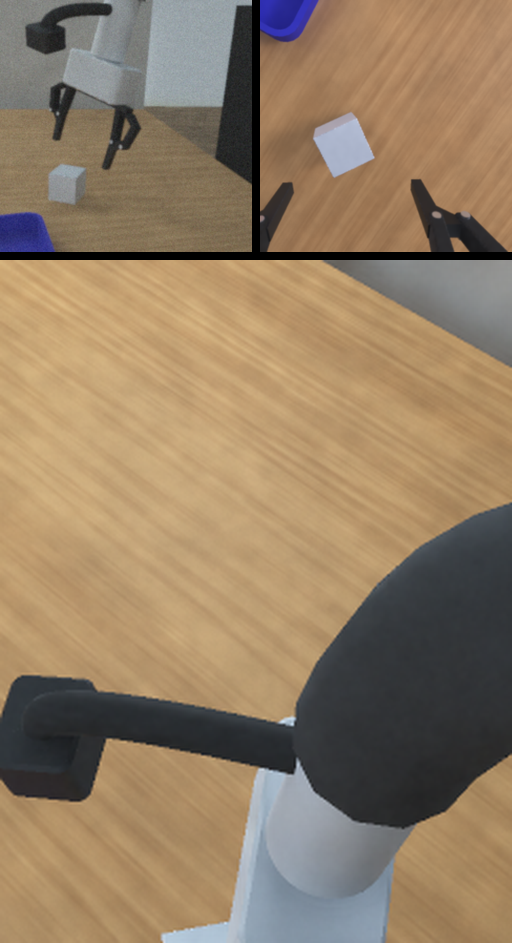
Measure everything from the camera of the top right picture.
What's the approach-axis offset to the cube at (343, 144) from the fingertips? Still 0.8 in.
